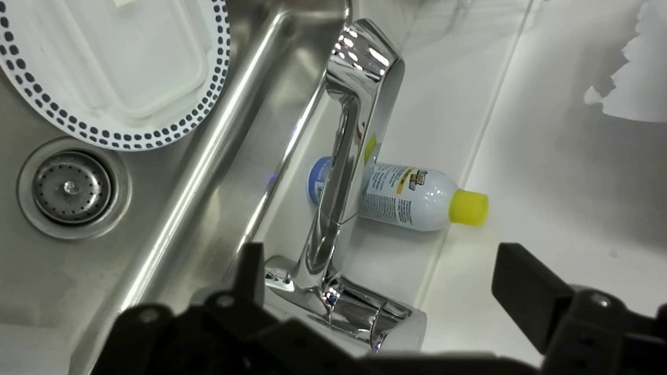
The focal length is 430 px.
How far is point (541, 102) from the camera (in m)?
0.483
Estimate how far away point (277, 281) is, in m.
0.475
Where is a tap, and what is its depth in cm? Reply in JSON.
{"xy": [365, 70], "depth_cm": 29.5}
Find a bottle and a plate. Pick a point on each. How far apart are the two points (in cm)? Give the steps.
Bottle: pixel (414, 200), depth ~ 43.3 cm
Plate: pixel (114, 64), depth ~ 46.5 cm
Offset across the image ~ 35.0 cm
Depth offset = 46.5 - 43.3 = 3.2 cm
Distance = sqrt(offset across the image**2 + depth offset**2) = sqrt(35.0**2 + 3.2**2) = 35.1 cm
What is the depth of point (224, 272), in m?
0.481
